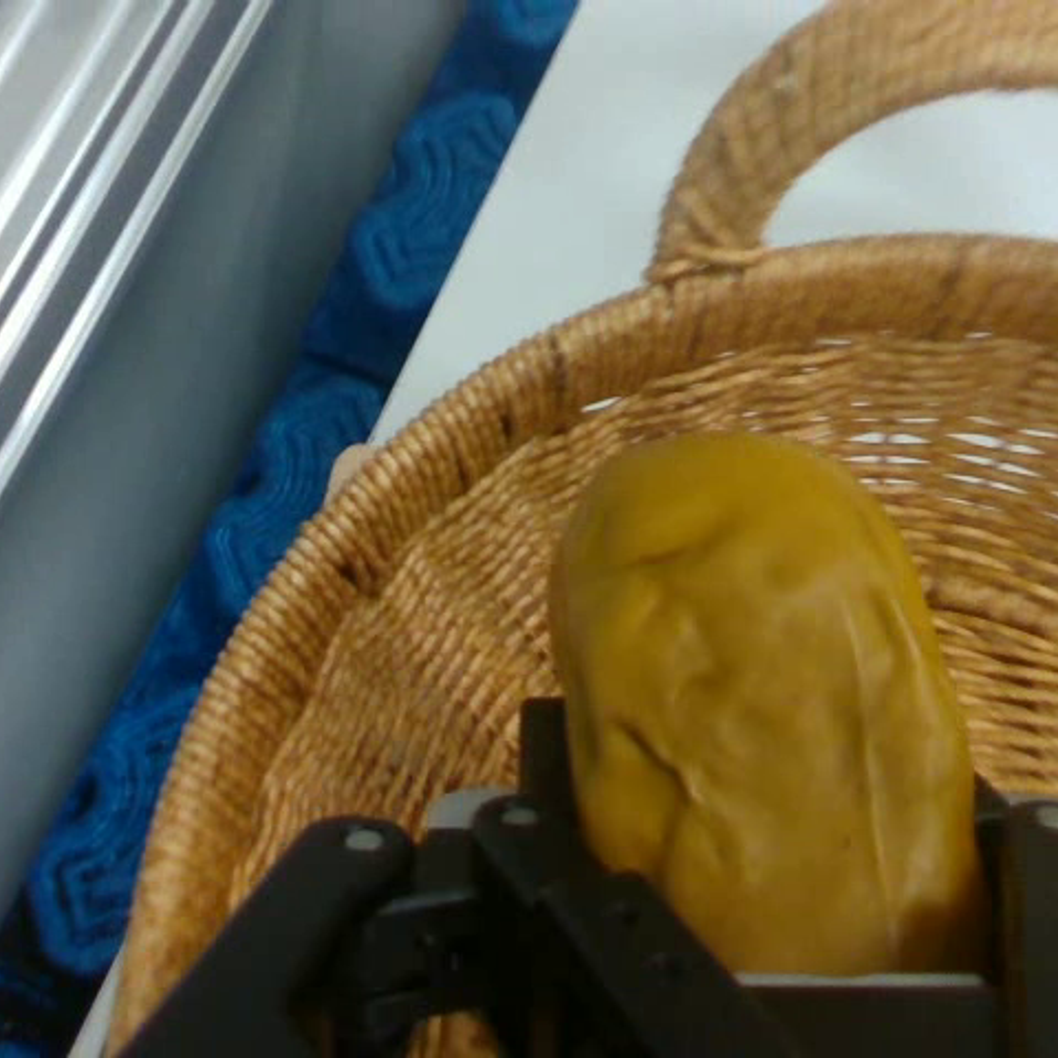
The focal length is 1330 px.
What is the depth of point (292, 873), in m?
0.126
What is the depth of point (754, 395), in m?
0.269
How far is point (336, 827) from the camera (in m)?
0.135
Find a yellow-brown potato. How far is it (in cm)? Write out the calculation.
Pixel: (761, 706)
Endpoints: (568, 743), (954, 682)
Size in the image = √((954 − 568)² + (743 − 682)²) = 391 px
True size ≈ 4.1 cm
Depth = focal length × true size ÷ size in the image = 1330 × 4.1 ÷ 391 = 13.9 cm
